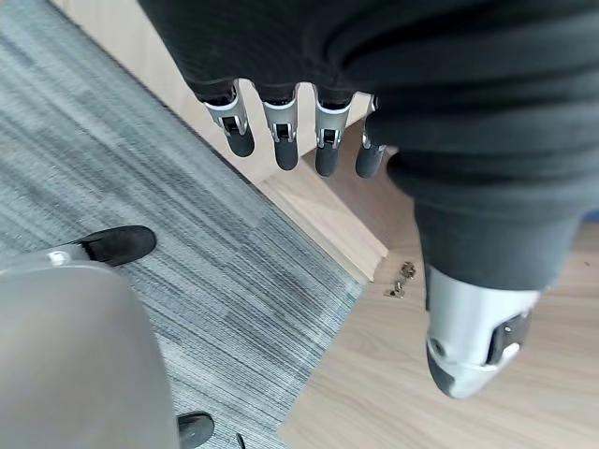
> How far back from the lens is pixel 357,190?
~745 mm
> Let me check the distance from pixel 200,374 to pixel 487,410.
~513 mm
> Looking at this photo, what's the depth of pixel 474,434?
~449 mm
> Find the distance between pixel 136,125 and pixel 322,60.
~616 mm
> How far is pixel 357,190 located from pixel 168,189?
~439 mm
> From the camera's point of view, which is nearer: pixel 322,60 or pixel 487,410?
pixel 322,60
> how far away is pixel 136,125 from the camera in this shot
~554 mm
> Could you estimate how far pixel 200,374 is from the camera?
~592 mm
